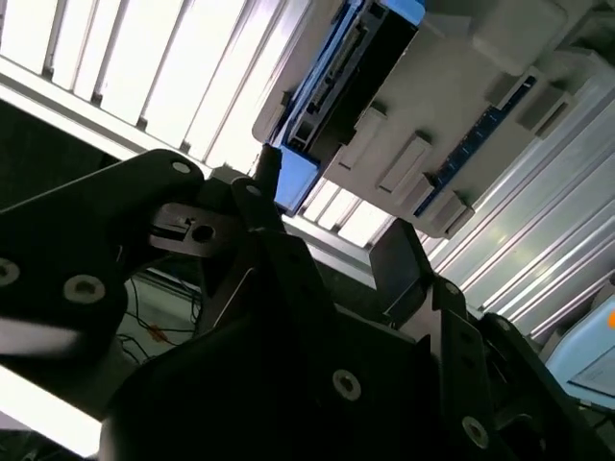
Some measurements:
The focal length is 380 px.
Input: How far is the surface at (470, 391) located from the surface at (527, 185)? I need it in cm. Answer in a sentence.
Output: The direct distance between the surface at (470, 391) and the surface at (527, 185) works out to 32.4 cm.
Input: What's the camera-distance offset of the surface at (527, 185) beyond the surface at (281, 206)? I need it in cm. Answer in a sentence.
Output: How much farther the surface at (527, 185) is than the surface at (281, 206) from the camera: 16.2 cm.
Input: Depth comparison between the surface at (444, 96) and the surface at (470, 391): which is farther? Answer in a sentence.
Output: For the surface at (444, 96) versus the surface at (470, 391), the deeper object is the surface at (444, 96).
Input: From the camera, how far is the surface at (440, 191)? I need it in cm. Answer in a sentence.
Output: From the look of it, the surface at (440, 191) is 31.4 cm from the camera.
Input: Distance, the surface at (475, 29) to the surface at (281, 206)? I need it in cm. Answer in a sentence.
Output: A string stretched from the surface at (475, 29) to the surface at (281, 206) would measure 11.3 cm.
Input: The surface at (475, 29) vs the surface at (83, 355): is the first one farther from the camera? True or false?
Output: true
